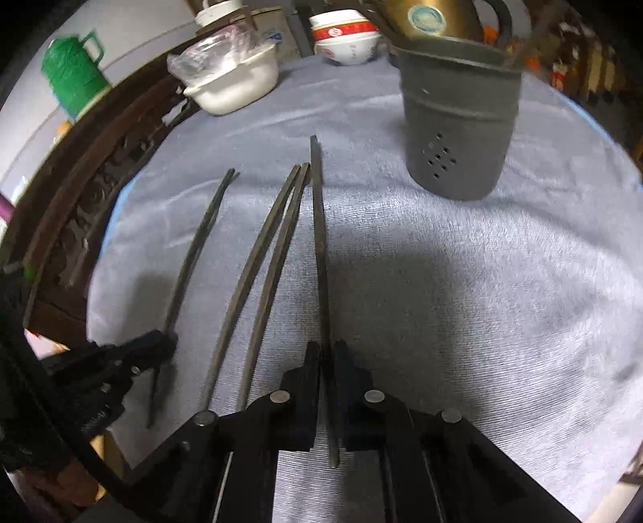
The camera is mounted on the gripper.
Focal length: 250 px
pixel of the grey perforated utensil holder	457,133
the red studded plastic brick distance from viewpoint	Red studded plastic brick not visible.
